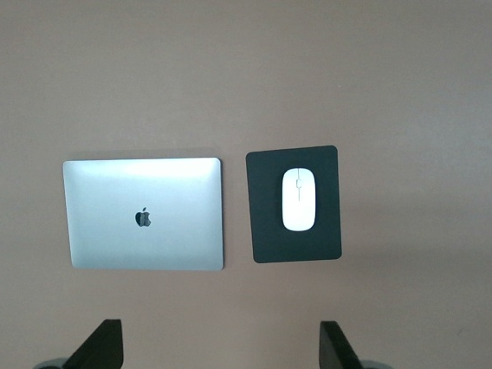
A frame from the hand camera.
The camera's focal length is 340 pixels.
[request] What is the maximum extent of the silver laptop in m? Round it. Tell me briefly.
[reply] Maybe 0.30 metres.
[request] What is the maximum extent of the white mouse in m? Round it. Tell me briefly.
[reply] Maybe 0.11 metres.
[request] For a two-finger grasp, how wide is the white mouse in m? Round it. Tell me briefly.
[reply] Best guess: 0.06 metres.
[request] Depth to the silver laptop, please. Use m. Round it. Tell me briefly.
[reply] Looks like 0.64 metres.
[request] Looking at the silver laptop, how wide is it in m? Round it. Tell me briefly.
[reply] About 0.21 metres, judging by the image.
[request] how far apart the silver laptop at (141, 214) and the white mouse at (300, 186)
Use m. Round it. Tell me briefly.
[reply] Estimated: 0.30 metres.
